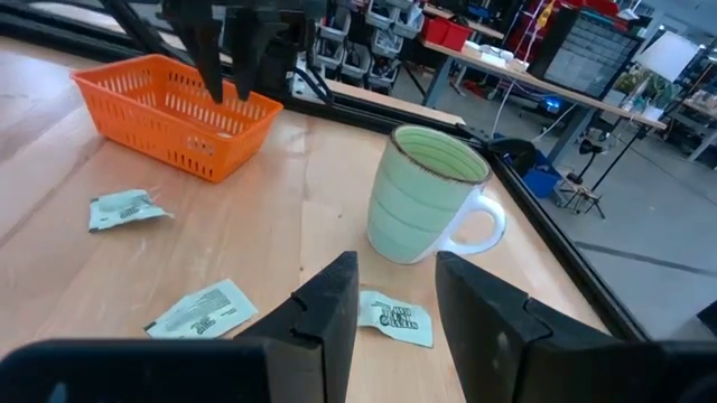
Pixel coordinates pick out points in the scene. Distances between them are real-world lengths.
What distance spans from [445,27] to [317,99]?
1.64 metres

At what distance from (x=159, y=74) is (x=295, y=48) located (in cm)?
17.1

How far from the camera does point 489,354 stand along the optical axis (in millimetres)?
71

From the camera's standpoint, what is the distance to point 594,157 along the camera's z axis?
2.76 metres

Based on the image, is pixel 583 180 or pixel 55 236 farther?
pixel 583 180

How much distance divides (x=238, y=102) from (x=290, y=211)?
0.15 meters

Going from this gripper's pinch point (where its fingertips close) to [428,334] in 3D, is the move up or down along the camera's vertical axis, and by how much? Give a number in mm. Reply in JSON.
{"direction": "down", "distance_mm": 80}

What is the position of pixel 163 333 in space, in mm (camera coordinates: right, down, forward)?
(-115, 76, 210)

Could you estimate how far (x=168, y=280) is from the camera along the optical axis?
24.2cm

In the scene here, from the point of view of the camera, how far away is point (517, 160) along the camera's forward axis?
60.3 centimetres

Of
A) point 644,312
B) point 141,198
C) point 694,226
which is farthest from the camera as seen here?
point 694,226

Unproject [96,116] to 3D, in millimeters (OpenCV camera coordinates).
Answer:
(-235, -77, 321)

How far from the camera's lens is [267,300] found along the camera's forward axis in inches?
9.97

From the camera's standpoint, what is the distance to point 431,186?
0.27 metres

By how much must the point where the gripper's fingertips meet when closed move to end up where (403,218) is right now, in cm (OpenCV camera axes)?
(2.4, -0.6, 18.0)

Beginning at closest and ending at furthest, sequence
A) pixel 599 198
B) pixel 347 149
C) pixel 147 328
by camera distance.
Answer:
pixel 147 328 → pixel 347 149 → pixel 599 198

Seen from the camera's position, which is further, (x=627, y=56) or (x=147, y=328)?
(x=627, y=56)

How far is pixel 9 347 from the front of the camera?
183 mm

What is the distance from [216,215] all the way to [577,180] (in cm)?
301.0

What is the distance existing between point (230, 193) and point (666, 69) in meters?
2.67

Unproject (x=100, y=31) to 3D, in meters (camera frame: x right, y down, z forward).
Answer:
(-0.341, -0.226, 0.472)

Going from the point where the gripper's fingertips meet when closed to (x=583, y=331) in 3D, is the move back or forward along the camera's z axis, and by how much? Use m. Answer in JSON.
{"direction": "back", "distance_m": 0.049}

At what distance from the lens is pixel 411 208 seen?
28.2 cm

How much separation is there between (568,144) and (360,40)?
1.71m

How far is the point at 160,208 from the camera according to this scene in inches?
10.63

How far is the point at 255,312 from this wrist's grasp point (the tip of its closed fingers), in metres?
0.17

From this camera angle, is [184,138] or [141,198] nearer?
[141,198]
